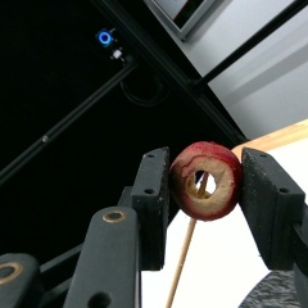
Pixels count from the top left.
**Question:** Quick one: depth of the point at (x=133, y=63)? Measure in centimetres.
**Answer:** Close to 146.3 cm.

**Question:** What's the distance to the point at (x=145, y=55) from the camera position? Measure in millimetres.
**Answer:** Depth: 1408 mm.

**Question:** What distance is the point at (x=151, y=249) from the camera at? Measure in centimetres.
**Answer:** About 7.7 cm.

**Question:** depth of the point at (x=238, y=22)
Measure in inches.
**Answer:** 53.5 in, roughly.

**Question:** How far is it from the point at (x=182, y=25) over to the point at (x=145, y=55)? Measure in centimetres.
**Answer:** Estimated: 33.6 cm.

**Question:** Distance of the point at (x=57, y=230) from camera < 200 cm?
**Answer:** Yes.

